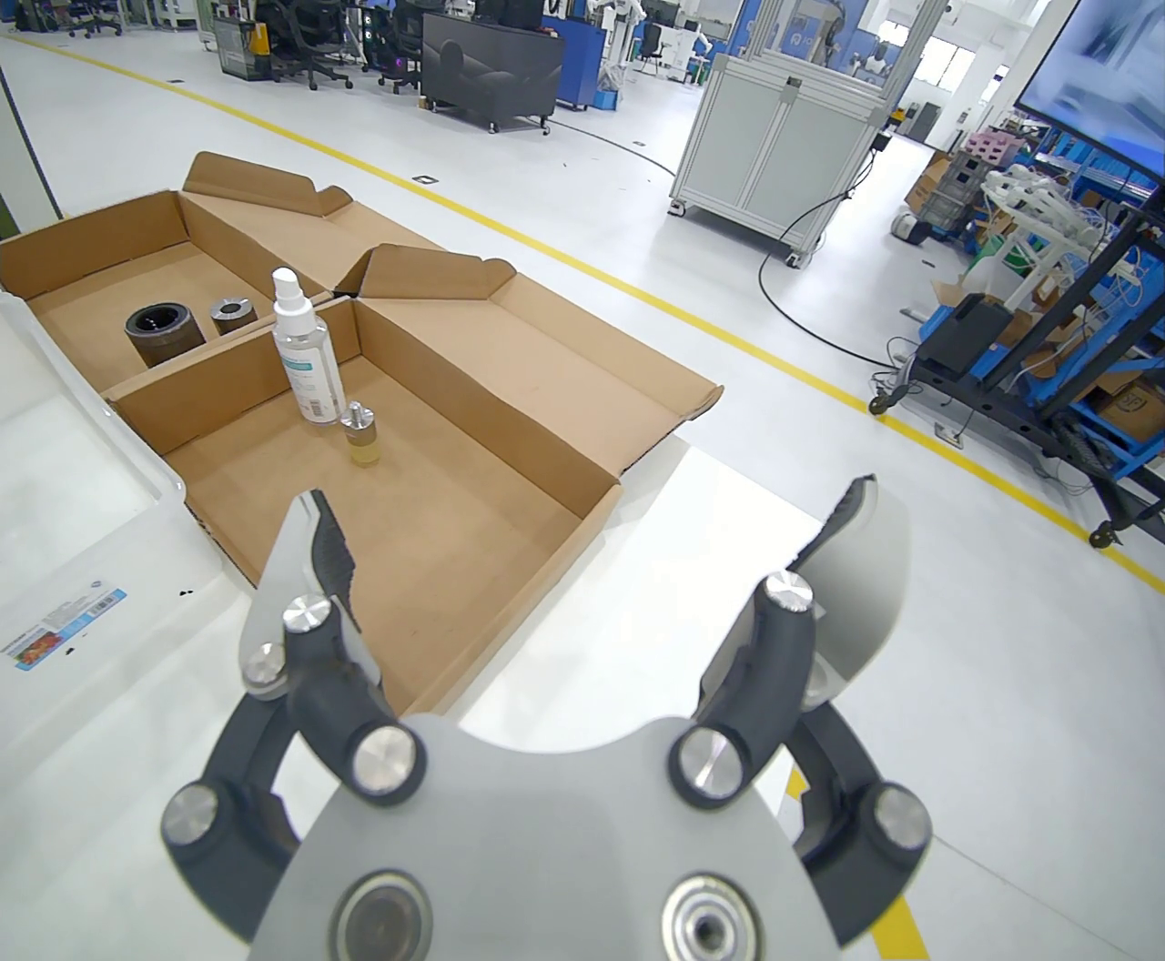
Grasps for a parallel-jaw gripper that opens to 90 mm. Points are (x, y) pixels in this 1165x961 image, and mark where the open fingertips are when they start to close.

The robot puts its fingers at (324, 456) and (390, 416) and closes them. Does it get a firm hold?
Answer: Yes

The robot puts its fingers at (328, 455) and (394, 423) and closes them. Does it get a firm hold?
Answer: Yes

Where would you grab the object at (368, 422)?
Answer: [[335, 443], [389, 433]]

